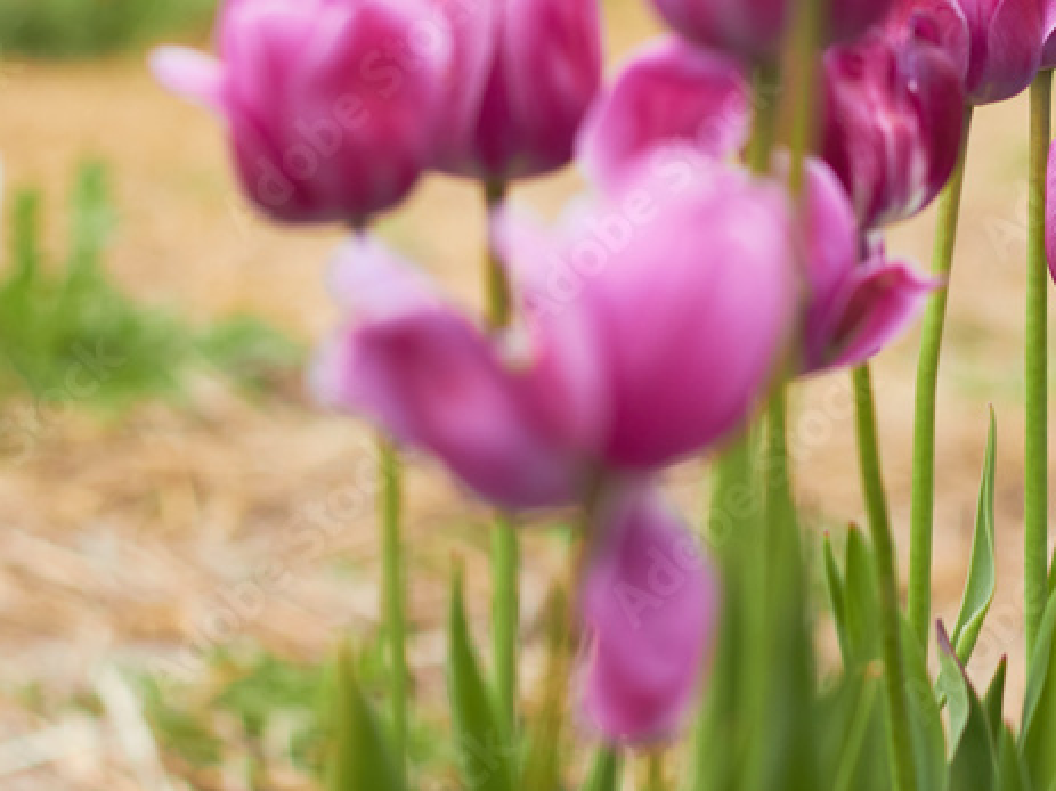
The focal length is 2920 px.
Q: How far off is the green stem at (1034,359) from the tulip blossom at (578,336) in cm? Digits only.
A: 22.8
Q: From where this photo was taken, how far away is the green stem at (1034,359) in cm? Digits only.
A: 89.2
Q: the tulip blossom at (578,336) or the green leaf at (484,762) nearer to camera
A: tulip blossom
